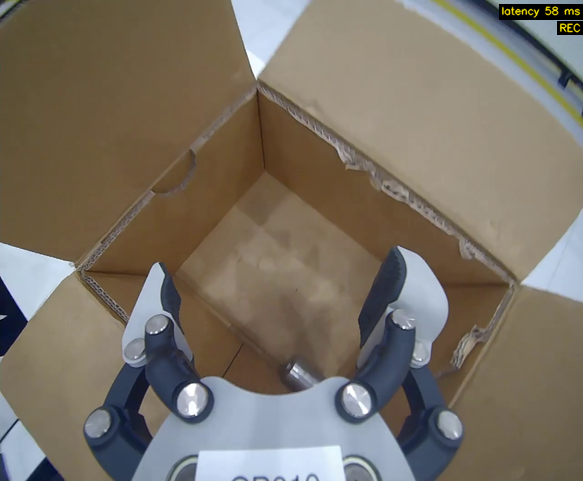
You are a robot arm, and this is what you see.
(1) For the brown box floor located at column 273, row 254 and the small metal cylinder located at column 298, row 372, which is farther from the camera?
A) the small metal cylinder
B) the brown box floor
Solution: B
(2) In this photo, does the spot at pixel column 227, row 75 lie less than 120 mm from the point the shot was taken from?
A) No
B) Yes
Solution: A
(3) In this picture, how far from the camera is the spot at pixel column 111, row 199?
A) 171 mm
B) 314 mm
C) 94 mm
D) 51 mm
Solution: A
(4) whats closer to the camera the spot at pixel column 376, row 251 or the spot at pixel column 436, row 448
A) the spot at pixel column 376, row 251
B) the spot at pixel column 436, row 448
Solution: B
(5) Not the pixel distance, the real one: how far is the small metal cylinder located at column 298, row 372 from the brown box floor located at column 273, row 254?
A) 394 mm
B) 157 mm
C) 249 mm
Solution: B
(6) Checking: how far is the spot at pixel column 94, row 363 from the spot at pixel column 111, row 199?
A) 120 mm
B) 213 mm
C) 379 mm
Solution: A
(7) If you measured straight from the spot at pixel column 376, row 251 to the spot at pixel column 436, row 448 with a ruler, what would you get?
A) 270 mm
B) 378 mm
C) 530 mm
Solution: A
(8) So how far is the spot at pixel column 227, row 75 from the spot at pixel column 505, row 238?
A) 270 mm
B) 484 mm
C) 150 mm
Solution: A
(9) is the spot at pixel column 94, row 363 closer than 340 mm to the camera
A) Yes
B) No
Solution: A
